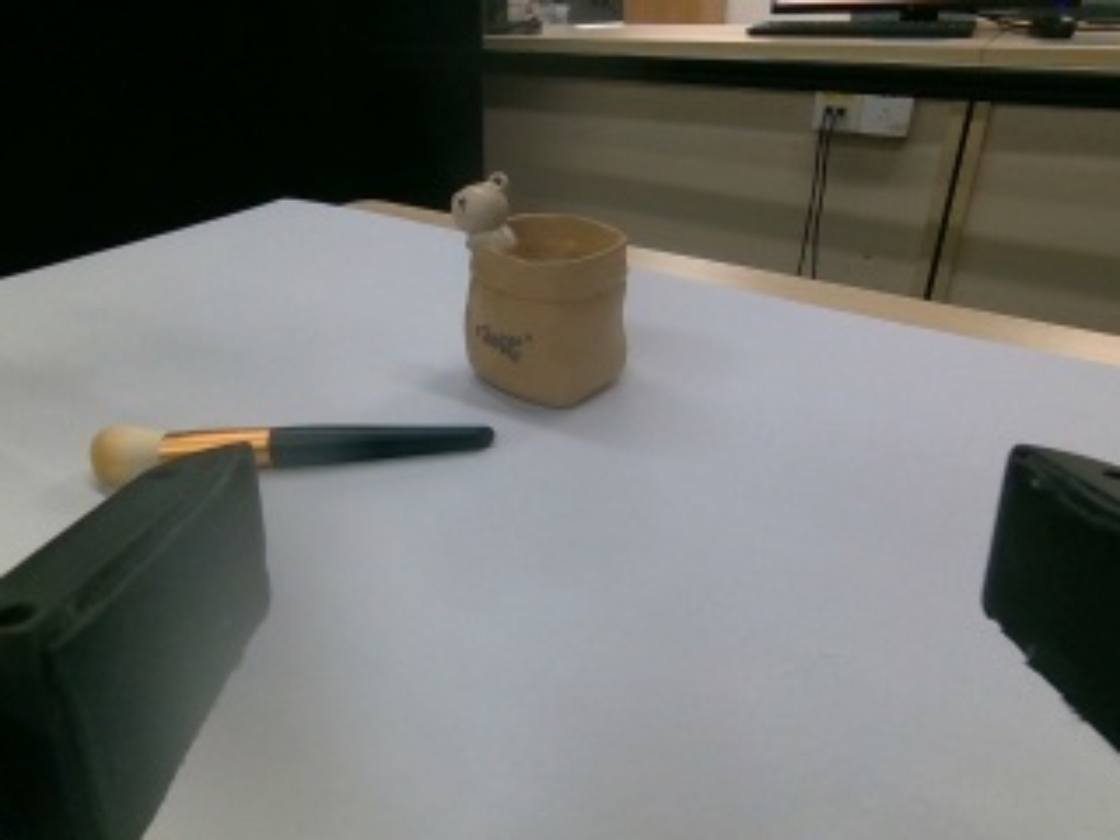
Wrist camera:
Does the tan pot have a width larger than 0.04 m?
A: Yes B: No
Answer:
A
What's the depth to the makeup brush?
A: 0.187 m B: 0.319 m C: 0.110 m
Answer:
B
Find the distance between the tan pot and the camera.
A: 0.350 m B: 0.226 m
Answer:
A
